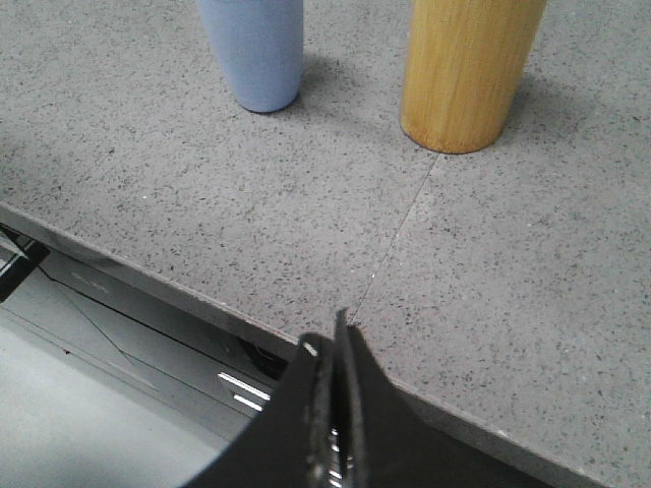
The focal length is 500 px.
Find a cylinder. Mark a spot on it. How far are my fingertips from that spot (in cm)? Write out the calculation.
Where the fingertips would meet: pixel (335, 369), depth: about 11.7 cm
Cylinder: pixel (469, 45), depth: about 29.7 cm
Forward = object depth - fingertip depth = 29.7 - 11.7 = 18.0 cm
Right of the fingertips: about 8.4 cm
Down from the fingertips: about -14.2 cm
Total distance = sqrt(forward^2 + right^2 + down^2) = sqrt(18.0^2 + 8.4^2 + (-14.2)^2) = 24.4 cm
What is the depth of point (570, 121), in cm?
38.9
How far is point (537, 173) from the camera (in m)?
0.359
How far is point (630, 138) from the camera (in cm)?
37.5
